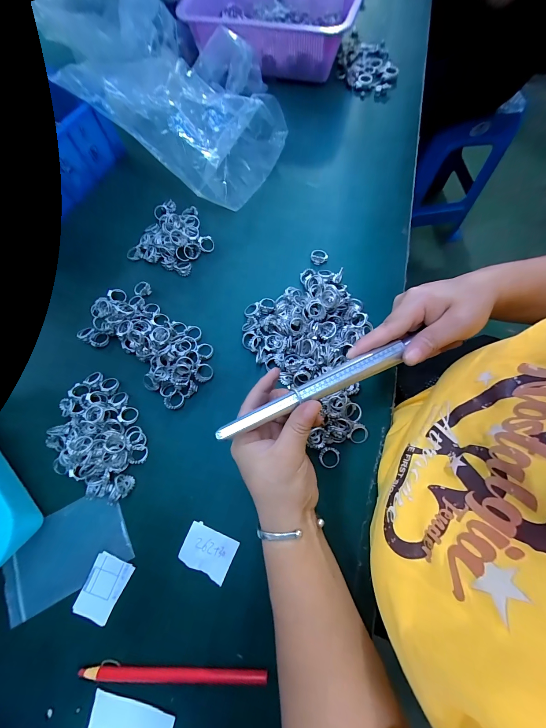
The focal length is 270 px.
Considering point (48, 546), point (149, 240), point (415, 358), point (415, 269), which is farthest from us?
point (415, 269)

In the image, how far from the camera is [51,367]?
34.5cm

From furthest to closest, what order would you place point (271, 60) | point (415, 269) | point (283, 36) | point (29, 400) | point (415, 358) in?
point (415, 269) > point (271, 60) > point (283, 36) > point (29, 400) > point (415, 358)

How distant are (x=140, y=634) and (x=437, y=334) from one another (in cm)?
38.8

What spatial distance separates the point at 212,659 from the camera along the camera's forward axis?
9.65 inches

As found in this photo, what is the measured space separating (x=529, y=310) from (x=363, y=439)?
0.20 meters

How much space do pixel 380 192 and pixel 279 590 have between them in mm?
531

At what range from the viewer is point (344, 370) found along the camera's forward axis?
0.24 meters

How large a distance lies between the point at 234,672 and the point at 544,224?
65.02 inches

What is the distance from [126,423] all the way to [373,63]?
2.386 feet

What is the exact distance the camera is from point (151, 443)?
31.2 cm

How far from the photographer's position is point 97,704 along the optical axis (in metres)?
0.23

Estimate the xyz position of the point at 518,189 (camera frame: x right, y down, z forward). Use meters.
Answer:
(0.927, -0.657, 1.015)

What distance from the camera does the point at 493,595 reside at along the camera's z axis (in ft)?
0.39

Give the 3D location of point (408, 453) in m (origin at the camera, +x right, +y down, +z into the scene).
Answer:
(0.110, 0.072, 0.218)

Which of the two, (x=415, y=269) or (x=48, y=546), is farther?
(x=415, y=269)

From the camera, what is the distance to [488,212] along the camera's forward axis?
106.9 centimetres

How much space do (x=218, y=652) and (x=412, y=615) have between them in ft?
0.67

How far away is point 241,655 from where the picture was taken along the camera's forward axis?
247 millimetres

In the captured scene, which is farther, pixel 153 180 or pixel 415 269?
pixel 415 269

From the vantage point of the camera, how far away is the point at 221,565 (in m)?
0.27

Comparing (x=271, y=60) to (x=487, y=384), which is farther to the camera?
(x=271, y=60)

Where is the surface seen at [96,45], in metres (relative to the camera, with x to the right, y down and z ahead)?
(-0.298, -0.537, 0.453)
